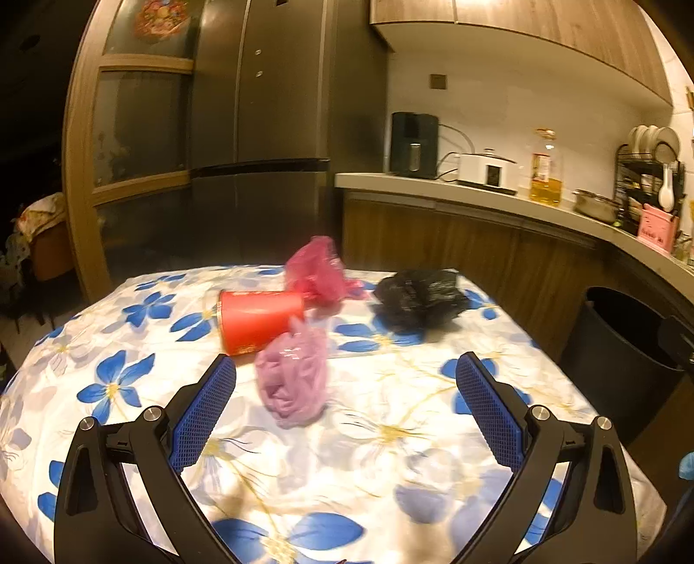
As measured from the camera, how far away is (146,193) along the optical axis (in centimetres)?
90.1

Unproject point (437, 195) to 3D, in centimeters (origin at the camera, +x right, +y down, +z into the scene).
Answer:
(28.8, -27.6, 77.0)

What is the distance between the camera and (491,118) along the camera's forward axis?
3.274ft

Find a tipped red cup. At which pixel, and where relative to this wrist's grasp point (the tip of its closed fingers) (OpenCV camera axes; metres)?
(256, 318), offset (-0.081, -0.003, 0.107)

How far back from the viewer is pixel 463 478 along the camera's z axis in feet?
0.464

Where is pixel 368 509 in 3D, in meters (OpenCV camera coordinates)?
(0.015, 0.143, 0.125)

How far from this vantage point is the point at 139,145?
822 millimetres

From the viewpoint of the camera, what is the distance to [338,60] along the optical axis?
68.5 cm

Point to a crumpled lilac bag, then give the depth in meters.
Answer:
[293,380], 0.180 meters

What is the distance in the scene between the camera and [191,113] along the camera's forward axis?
89.7 centimetres

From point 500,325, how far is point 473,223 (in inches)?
20.24

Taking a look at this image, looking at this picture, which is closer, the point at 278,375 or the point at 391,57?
the point at 278,375

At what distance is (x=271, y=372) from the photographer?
0.617ft

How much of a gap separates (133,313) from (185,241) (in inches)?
42.53

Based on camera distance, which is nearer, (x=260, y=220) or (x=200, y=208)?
(x=260, y=220)

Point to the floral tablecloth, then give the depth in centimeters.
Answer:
(390, 443), 17.4 centimeters

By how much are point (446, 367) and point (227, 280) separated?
349 mm

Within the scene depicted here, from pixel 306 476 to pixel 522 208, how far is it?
84.9cm

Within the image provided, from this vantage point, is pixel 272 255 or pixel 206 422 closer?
pixel 206 422

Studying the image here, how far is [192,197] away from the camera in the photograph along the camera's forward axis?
1067 mm
